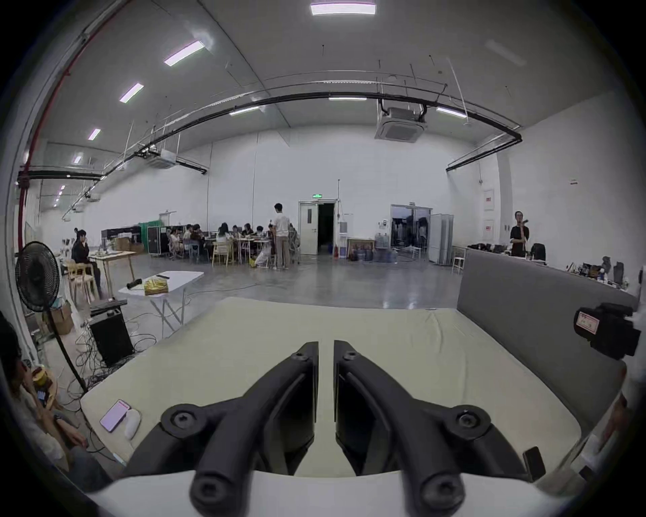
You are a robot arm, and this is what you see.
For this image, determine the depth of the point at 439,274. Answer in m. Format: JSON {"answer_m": 4.69}
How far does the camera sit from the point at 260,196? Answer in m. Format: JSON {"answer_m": 6.85}
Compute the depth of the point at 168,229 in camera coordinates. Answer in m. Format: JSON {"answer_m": 5.56}
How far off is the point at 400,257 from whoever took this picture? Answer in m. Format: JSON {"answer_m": 6.87}
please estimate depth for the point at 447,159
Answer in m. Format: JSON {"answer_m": 5.79}
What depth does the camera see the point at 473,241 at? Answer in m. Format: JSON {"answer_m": 6.07}
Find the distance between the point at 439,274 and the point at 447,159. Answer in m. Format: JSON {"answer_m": 4.73}
